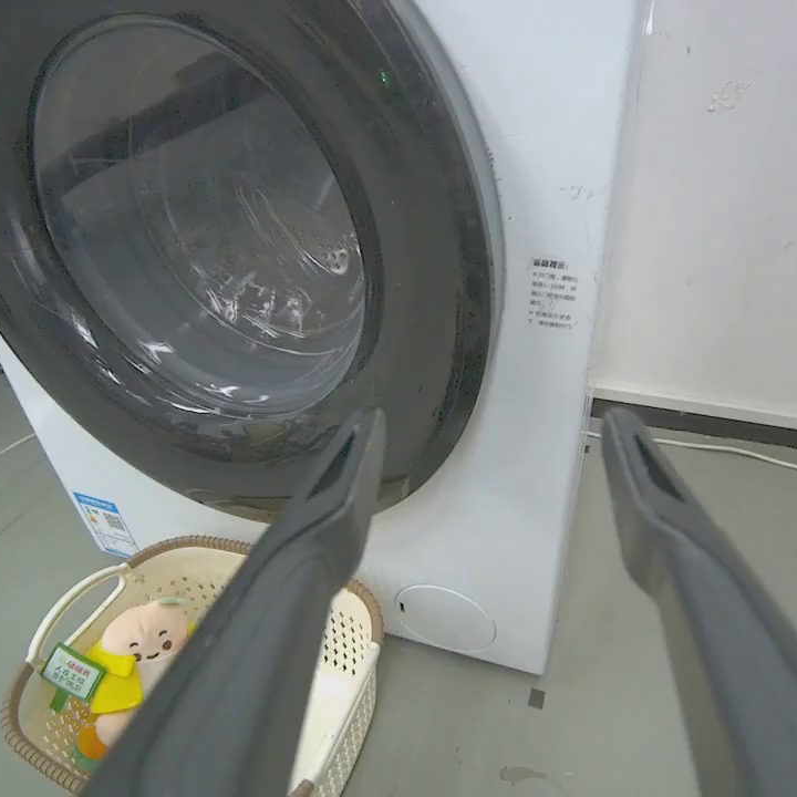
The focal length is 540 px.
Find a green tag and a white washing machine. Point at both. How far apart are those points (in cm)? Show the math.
Green tag: pixel (69, 671), depth ≈ 47.1 cm
White washing machine: pixel (266, 192), depth ≈ 41.7 cm
Offset across the image ≈ 45.1 cm
Depth offset = 47.1 - 41.7 = 5.4 cm
Total distance = √(offset across the image² + depth offset²) = √(45.1² + 5.4²) = 45.4 cm
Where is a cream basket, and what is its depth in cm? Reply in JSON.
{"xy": [183, 568], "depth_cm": 59.0}
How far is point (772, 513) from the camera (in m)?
0.822
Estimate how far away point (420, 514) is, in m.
0.494
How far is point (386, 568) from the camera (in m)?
0.552
